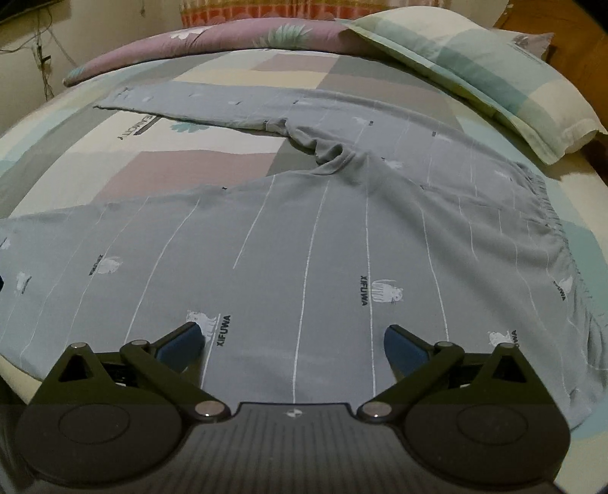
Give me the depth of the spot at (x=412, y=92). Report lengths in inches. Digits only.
17.6
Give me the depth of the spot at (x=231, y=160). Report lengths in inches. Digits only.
10.4
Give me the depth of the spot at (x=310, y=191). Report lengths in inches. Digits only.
8.8
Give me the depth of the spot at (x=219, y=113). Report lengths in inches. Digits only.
13.6
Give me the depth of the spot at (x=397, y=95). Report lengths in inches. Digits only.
16.7
